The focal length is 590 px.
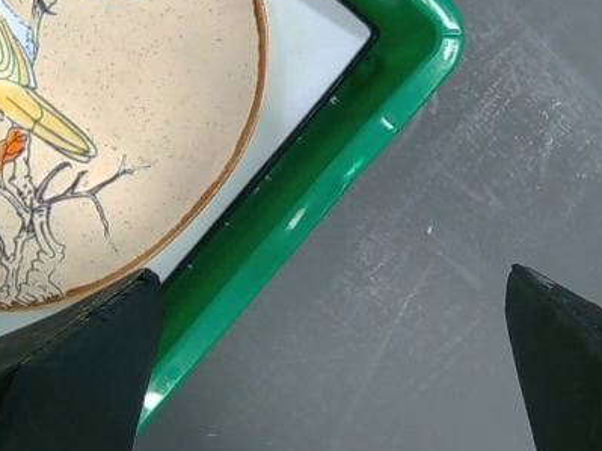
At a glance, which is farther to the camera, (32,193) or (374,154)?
(32,193)

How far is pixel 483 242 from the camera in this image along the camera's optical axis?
0.960ft

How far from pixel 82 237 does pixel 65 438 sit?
0.155 m

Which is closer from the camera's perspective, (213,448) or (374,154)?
(374,154)

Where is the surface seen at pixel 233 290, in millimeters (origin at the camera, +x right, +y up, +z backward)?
(-25, -24, -218)

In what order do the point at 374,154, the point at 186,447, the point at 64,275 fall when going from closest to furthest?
the point at 374,154, the point at 64,275, the point at 186,447

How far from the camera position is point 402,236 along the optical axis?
288mm

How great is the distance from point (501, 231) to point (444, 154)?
0.162 feet

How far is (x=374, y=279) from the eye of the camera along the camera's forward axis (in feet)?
0.947

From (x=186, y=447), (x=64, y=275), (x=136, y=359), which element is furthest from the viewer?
(x=186, y=447)

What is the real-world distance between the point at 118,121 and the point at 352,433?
0.608ft

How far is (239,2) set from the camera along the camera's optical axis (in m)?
0.233

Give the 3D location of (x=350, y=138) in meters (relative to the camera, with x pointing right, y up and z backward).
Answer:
(0.019, 0.033, -0.219)

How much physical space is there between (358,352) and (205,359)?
0.074 meters

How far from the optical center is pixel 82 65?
241 mm

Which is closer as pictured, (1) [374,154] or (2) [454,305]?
(1) [374,154]

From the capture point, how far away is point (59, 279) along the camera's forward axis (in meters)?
0.241

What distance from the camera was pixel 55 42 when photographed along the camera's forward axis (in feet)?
0.785

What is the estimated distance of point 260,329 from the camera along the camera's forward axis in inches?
11.24

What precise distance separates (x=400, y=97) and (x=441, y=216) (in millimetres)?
90

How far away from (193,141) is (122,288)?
0.397 ft

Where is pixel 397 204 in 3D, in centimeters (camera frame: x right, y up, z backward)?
(4.7, 1.0, -28.6)

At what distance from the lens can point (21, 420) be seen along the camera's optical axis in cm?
8.8
